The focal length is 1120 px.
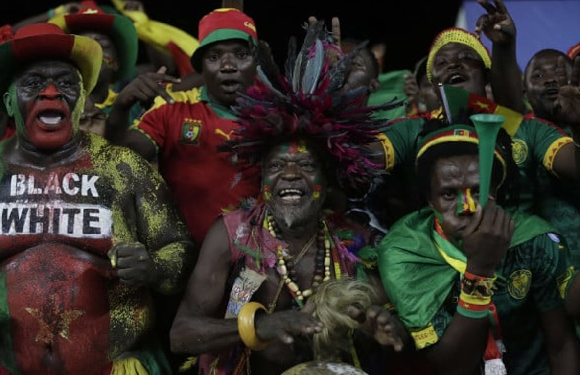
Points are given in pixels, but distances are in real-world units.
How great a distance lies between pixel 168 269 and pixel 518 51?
4333 mm

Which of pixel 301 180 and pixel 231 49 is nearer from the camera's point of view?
pixel 301 180

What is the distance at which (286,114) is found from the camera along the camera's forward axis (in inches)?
194

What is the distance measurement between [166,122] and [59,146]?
85 cm

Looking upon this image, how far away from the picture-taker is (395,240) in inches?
196

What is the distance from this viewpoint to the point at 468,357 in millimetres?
4670

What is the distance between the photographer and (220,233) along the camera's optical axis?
497 cm

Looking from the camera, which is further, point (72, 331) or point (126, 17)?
point (126, 17)

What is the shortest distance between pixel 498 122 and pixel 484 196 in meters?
0.32

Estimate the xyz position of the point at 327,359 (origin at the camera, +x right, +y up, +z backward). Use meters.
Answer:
(0.15, -0.70, -4.58)

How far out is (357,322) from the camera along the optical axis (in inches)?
179

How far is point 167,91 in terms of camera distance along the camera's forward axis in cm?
597

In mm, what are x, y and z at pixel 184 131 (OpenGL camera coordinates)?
(-534, 284, -5686)

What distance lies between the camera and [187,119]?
18.7ft

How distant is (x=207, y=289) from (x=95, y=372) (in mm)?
618

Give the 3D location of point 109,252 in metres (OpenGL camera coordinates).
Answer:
(-0.75, -0.27, -4.65)

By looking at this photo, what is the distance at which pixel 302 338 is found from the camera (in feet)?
15.6

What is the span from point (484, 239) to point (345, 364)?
0.74 m

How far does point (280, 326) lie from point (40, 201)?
1.23 meters

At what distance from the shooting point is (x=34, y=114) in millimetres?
4935

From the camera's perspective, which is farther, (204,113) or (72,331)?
(204,113)
